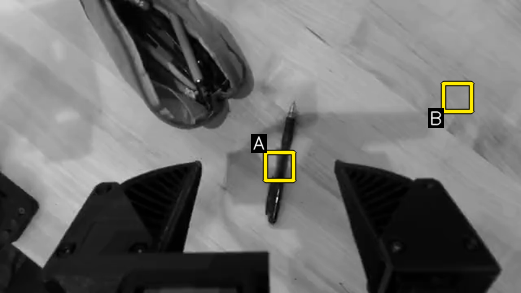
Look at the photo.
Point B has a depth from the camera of 33.0 centimeters.
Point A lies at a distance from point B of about 21.2 centimeters.
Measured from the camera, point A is 34.7 centimeters away.
